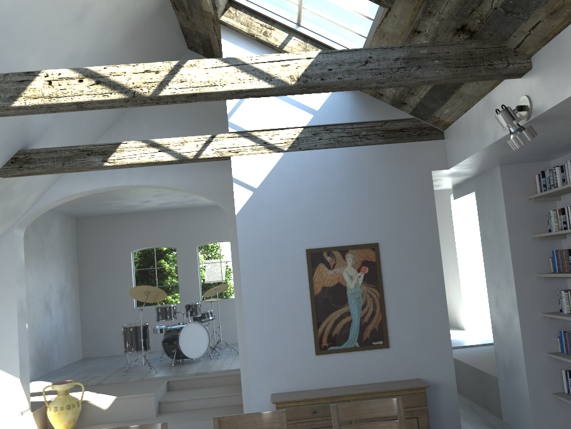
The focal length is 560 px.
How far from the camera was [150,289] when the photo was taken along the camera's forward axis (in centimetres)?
931

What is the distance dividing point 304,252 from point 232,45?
226 centimetres

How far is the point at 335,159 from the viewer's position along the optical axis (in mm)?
5704

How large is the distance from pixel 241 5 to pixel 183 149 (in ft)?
5.22

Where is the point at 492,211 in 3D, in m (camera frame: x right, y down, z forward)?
(2.25, -0.03, 6.02)

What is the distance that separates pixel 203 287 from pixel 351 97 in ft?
23.8

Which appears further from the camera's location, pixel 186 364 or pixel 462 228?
pixel 462 228

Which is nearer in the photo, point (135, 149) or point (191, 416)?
point (135, 149)

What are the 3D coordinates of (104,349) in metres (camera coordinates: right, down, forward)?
(-3.76, 2.82, 11.72)

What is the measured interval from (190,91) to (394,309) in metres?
3.06

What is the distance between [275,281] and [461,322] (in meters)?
6.21

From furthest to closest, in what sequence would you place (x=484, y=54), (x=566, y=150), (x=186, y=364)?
1. (x=186, y=364)
2. (x=566, y=150)
3. (x=484, y=54)

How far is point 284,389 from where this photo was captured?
5.45 m

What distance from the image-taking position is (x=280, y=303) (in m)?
5.54

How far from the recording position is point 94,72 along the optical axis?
3730 millimetres

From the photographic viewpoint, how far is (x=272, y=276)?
5.56 metres

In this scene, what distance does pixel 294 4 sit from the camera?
17.5ft

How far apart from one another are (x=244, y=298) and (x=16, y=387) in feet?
10.5

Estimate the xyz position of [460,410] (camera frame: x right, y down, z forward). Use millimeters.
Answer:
(2152, 2408, 6808)

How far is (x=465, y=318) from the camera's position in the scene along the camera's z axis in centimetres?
1034

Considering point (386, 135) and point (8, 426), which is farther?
point (8, 426)

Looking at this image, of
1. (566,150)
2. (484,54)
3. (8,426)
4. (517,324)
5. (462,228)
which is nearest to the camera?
(484,54)

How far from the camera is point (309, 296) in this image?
218 inches
